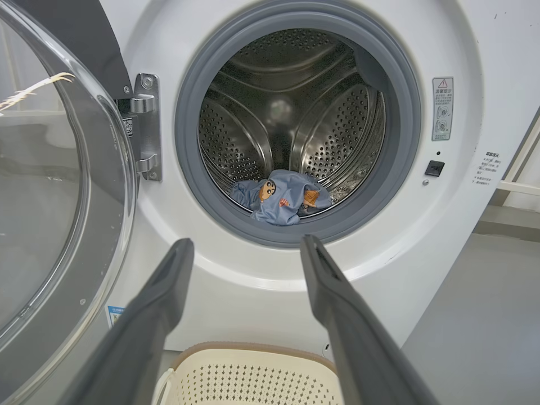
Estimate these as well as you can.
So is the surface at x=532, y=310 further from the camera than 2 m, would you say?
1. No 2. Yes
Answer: 1.
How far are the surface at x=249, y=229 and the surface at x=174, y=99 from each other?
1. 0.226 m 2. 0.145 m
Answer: 1.
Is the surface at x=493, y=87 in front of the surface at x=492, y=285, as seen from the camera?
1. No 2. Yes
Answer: 2.
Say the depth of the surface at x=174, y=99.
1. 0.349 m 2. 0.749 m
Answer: 1.
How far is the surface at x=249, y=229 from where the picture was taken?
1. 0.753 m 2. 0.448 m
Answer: 2.
